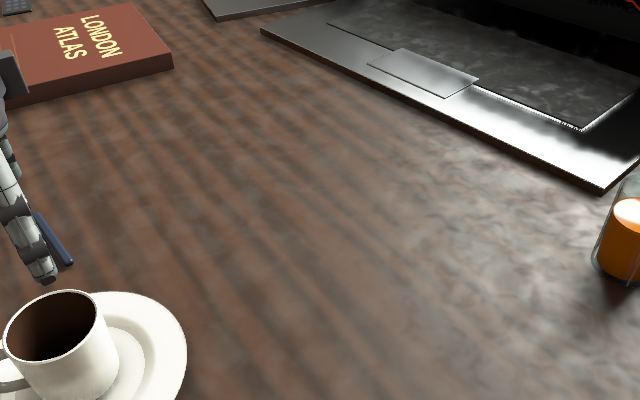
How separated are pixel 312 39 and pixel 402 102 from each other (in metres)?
0.319

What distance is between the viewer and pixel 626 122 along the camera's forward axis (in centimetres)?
91.8

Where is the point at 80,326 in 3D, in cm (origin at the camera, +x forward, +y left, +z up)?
(59.1, 26.4, -14.0)

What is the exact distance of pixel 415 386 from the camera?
1.868ft

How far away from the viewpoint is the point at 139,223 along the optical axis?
78.4 centimetres

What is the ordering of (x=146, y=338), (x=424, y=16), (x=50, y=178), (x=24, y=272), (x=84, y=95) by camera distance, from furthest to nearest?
(x=424, y=16) → (x=84, y=95) → (x=50, y=178) → (x=24, y=272) → (x=146, y=338)

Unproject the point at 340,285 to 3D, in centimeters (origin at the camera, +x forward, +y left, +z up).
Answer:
(68.1, -2.6, -10.9)

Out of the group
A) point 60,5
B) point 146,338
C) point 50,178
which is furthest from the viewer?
point 60,5

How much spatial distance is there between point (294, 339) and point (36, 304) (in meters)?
0.276

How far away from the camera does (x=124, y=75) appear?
3.692 feet

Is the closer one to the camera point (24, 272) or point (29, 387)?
point (29, 387)

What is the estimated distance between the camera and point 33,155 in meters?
0.929

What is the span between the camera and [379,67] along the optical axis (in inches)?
43.22

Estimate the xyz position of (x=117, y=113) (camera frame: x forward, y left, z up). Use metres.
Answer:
(1.031, 0.390, 0.166)

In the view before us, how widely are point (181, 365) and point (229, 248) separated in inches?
7.63

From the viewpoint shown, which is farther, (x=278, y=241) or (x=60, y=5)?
(x=60, y=5)

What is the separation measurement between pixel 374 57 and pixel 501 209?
50.3 cm

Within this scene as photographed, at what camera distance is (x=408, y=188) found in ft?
2.713

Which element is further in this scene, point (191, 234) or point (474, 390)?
point (191, 234)

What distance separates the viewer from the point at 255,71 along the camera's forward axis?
1150 millimetres

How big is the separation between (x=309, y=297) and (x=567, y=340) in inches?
11.90

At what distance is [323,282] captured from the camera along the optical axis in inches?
26.98

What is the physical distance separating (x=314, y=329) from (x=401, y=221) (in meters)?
0.222
